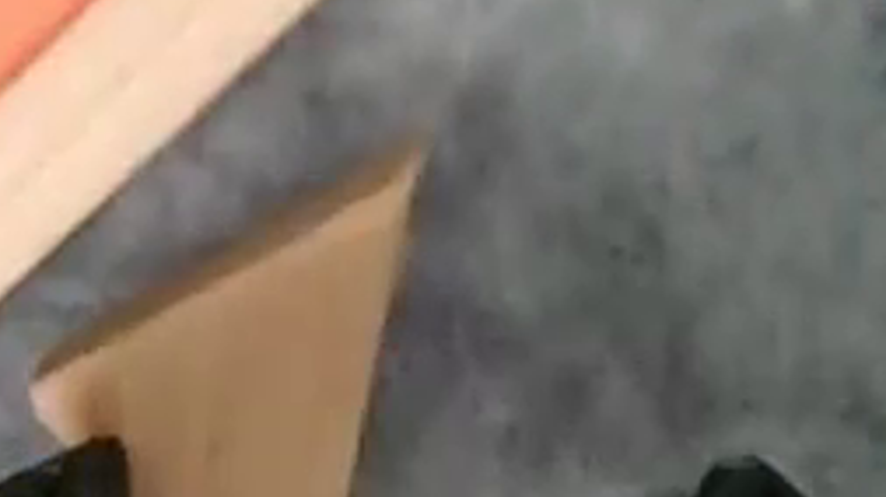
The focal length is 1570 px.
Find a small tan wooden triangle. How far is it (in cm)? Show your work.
Pixel: (232, 379)
Endpoints: (54, 356), (363, 422)
Size in pixels = √((363 − 54)² + (422 − 356)²) = 316 px
True size ≈ 2.3 cm
Distance = focal length × true size / size in pixels = 1570 × 2.3 / 316 = 11.4 cm
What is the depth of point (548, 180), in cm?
11.2
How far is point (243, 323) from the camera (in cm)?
11.0
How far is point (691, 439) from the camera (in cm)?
12.1
